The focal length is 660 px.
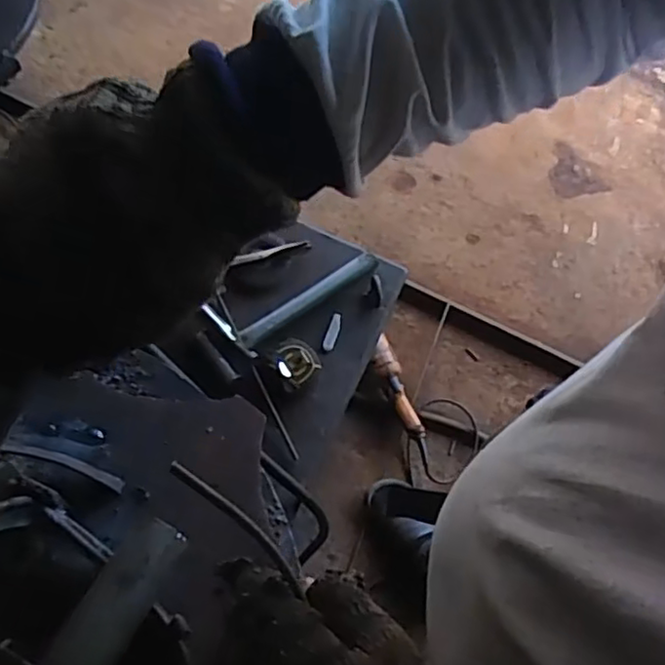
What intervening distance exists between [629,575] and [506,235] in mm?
1411

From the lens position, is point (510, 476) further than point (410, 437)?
No

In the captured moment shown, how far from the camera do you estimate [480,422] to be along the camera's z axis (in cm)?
132.0

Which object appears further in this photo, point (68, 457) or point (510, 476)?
point (68, 457)

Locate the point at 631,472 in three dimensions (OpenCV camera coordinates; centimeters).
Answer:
(11.1, 5.2, 24.5)

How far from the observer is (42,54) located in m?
1.693

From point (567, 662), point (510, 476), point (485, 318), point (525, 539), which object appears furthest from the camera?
point (485, 318)

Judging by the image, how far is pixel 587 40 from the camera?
0.889ft

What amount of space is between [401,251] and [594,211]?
560 millimetres

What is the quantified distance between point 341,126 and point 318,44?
0.030 m

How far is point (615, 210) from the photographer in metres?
1.695

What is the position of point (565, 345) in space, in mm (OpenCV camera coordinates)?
(496, 28, 1408)

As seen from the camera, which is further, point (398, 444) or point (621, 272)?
point (621, 272)

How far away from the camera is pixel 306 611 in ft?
1.006

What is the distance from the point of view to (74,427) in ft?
1.375

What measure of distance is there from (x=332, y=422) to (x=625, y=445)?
51.9 centimetres

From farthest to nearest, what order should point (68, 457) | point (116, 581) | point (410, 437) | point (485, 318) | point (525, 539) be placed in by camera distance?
point (485, 318)
point (410, 437)
point (68, 457)
point (116, 581)
point (525, 539)

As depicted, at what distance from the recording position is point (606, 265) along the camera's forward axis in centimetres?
155.9

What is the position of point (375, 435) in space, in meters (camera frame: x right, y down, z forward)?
(0.085, 0.201, 1.288)

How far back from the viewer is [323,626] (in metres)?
0.306

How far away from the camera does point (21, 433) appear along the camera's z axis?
414 mm

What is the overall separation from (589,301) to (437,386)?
42.3cm

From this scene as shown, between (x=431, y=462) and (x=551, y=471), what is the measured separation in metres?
1.025
